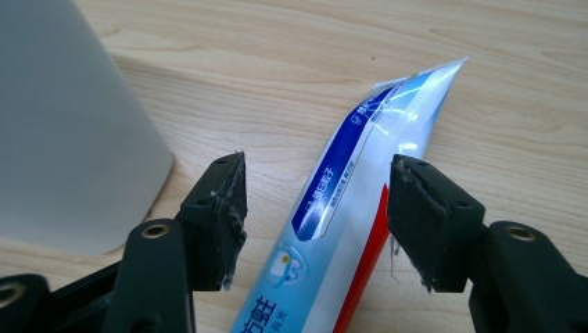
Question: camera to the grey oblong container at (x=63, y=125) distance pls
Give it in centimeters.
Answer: 9.2 cm

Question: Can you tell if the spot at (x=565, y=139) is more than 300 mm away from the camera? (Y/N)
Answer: N

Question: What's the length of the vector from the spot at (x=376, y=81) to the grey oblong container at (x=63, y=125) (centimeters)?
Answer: 16.7 cm

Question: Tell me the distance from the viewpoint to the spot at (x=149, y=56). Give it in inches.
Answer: 8.2 in

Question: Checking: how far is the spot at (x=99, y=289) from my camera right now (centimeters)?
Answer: 6.5 cm

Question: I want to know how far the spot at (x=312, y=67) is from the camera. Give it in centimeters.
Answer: 20.1 cm

